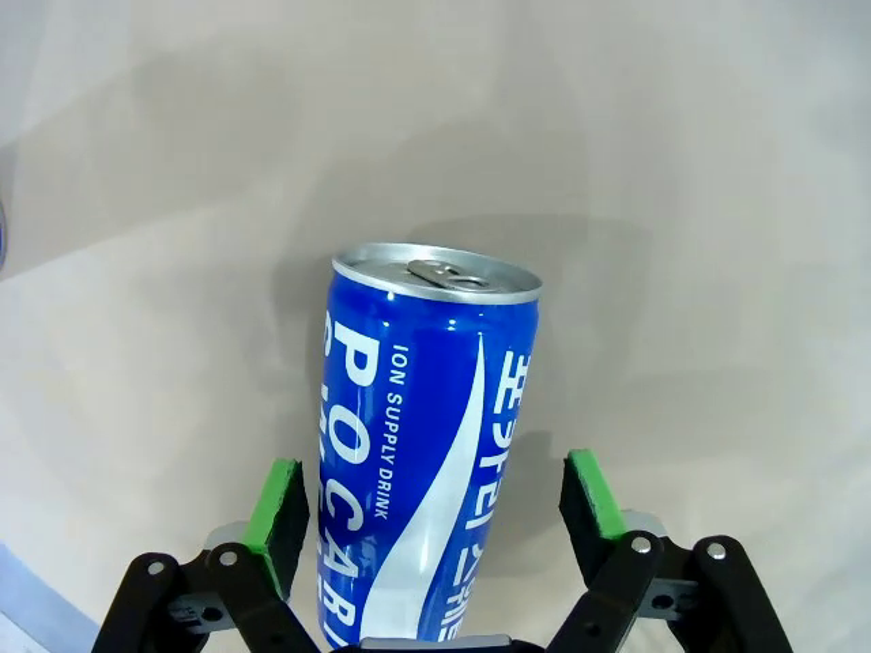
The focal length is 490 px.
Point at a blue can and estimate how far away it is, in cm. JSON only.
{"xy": [430, 325], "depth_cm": 9.8}
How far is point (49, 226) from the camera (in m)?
0.143
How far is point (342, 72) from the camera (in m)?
0.126
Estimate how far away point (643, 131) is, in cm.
12.8
